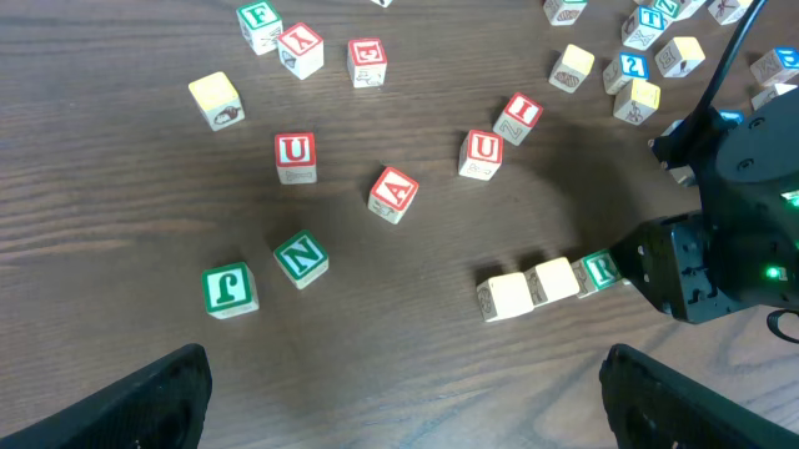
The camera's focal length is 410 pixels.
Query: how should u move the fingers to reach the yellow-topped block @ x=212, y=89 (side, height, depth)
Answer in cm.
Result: left: 15.2 cm, then up: 2.8 cm, then forward: 26.8 cm
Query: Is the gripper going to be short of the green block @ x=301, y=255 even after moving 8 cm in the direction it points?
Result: yes
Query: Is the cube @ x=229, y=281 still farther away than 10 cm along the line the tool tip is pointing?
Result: yes
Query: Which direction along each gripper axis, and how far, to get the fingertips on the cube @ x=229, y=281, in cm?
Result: left: 11.7 cm, then down: 8.2 cm, then forward: 15.8 cm
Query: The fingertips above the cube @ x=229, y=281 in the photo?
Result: no
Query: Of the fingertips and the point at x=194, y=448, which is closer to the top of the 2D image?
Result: the fingertips
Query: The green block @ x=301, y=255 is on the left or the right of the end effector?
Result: left
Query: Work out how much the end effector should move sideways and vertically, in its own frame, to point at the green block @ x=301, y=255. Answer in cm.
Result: left: 7.1 cm, then down: 7.4 cm
